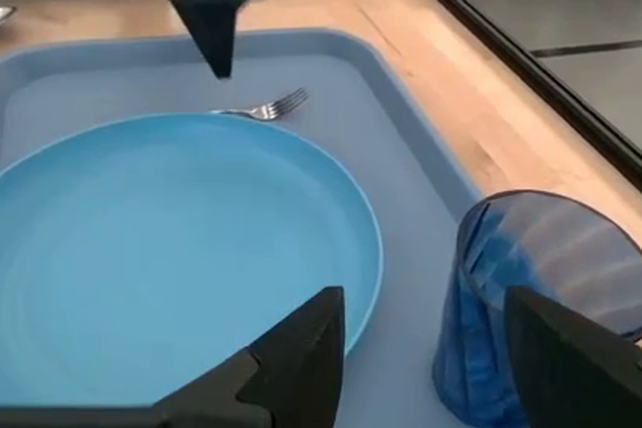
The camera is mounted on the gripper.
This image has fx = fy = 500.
If you cut the photo in half but wanted to keep the part of the sharply tray at (59, 88), which half would you throw away, right or left?
A) right B) left
A)
Suppose a check flags an error unless the dark-blue translucent tumbler cup sits left of the gripper from the camera's view. Would the check pass?
A) no B) yes
A)
